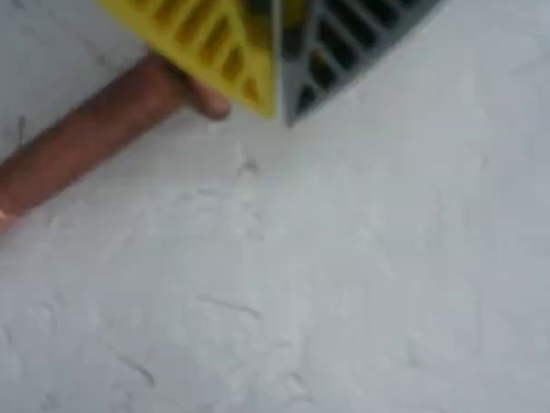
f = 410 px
Question: How far is point <96, 368> from me, looking through this camera in centimeters?
Answer: Around 14.6 centimeters.

Question: Depth estimate for point <5, 305>, please. In centimeters, please.
Answer: Around 15.0 centimeters.

Question: What's the camera depth reading for point <4, 285> in centimeters?
Answer: Around 15.2 centimeters.

Question: Give me the range from the camera to point <106, 297>. In centimeters, please.
Answer: Around 15.0 centimeters.

Question: Quick one: depth of point <33, 268> in centimeters?
Answer: Around 15.3 centimeters.

Question: Give me the range from the camera to point <105, 346>. In centimeters, please.
Answer: Around 14.7 centimeters.

Question: Point <50, 298> is how far from the camera in centimeters?
Answer: Around 15.1 centimeters.

